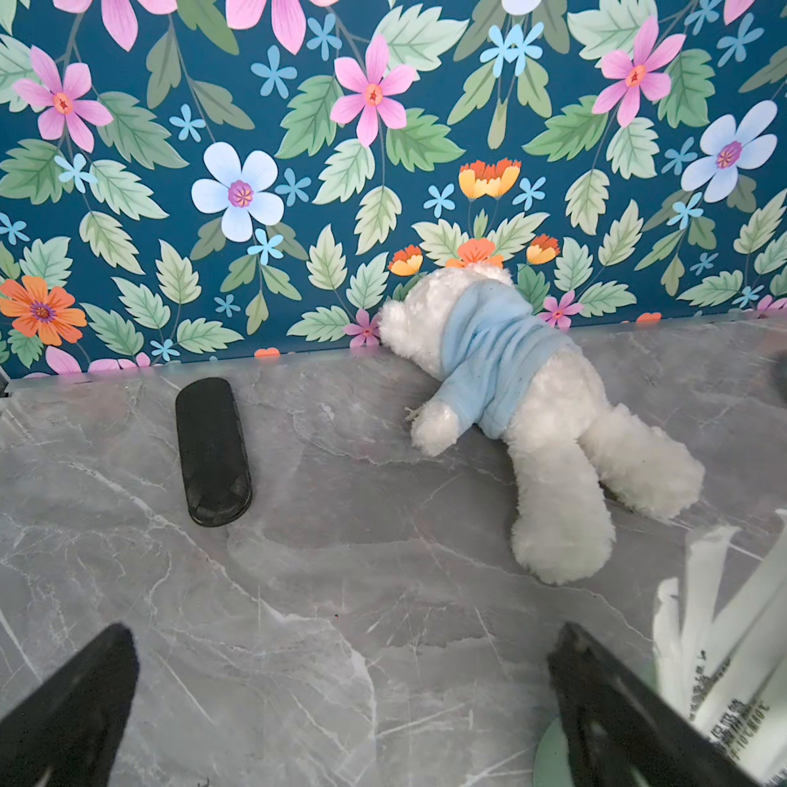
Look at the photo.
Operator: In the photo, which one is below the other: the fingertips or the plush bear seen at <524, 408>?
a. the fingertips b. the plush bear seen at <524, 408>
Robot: a
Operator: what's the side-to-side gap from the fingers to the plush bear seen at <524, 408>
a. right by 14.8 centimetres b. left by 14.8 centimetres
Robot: a
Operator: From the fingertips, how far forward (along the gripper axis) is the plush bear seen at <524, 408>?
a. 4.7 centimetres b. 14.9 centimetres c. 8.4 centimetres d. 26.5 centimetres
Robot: d
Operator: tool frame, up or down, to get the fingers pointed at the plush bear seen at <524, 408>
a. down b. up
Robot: a
